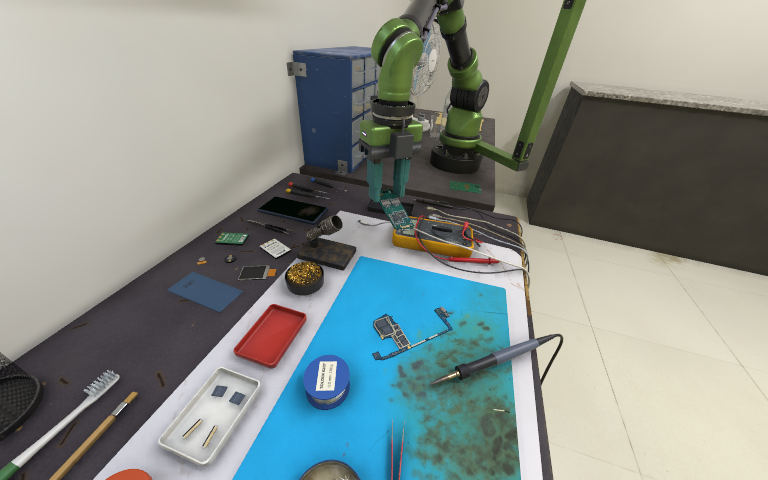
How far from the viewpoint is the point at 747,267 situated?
183.1cm

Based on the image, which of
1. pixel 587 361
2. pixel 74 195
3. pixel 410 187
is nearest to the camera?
pixel 74 195

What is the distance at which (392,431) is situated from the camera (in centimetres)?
30.5

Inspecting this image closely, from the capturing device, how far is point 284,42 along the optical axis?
2.297 feet

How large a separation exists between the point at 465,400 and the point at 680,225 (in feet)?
7.678

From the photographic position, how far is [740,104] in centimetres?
152.5

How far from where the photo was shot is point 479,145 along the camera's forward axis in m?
0.880

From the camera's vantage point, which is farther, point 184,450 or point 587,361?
point 587,361

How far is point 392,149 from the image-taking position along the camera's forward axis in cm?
45.0

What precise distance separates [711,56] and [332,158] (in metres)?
2.433

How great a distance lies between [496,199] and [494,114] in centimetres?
67.3

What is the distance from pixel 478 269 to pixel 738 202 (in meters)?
2.206

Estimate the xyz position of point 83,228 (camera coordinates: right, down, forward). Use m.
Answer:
(-0.416, -0.016, 0.399)

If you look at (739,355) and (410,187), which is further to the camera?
(739,355)

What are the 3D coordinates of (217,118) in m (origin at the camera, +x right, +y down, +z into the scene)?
(-0.327, -0.239, 0.567)

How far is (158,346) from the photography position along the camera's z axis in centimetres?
38.4

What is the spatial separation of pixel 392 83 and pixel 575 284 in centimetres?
172.0

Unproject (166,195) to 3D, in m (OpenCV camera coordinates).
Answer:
(-0.379, -0.078, 0.503)

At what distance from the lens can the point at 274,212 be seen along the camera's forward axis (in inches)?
25.66

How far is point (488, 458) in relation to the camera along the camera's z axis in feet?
0.971

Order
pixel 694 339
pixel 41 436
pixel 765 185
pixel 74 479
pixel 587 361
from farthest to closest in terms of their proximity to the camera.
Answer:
pixel 765 185
pixel 694 339
pixel 587 361
pixel 41 436
pixel 74 479

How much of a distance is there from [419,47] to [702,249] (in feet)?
8.224
